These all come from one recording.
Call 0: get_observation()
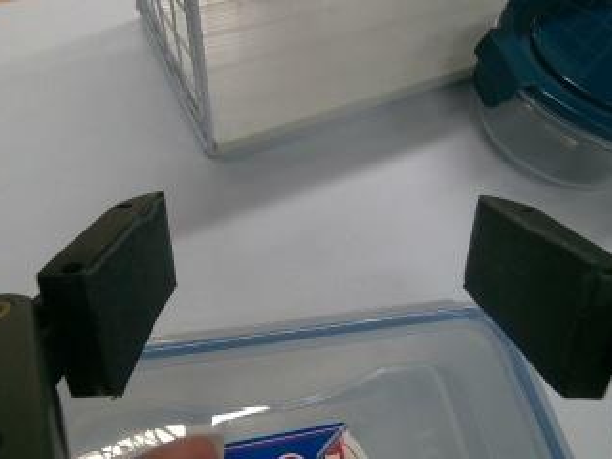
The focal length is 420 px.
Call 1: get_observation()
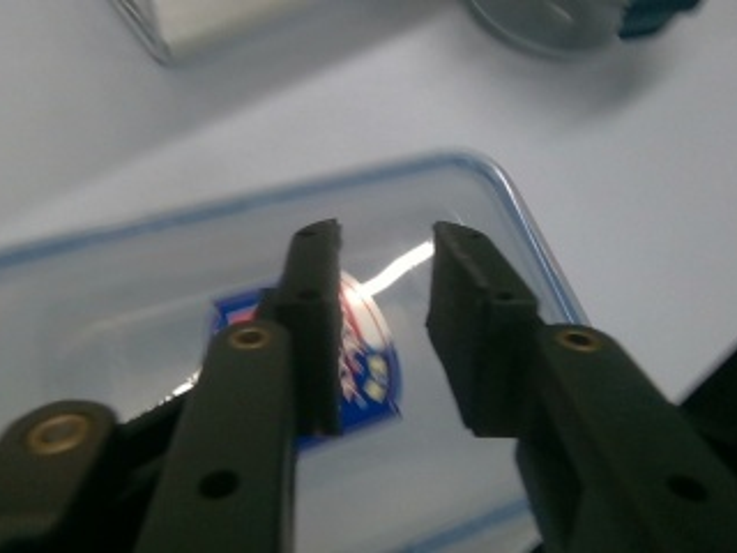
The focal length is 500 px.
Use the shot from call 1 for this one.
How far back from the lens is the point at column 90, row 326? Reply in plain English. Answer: Roughly 20.9 centimeters.
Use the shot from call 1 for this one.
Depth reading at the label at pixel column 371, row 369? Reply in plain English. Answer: The camera is 21.4 centimeters from the label at pixel column 371, row 369.
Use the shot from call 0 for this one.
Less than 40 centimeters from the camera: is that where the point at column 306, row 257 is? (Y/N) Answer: Y
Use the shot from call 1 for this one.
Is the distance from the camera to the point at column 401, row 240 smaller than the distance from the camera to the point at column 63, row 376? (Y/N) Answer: N
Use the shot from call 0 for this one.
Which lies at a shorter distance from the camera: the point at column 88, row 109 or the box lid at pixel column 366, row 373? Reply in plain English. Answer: The nearer one is the box lid at pixel column 366, row 373.
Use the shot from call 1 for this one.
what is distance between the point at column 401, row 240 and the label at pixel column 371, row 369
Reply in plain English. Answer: They're about 7.0 centimeters apart.
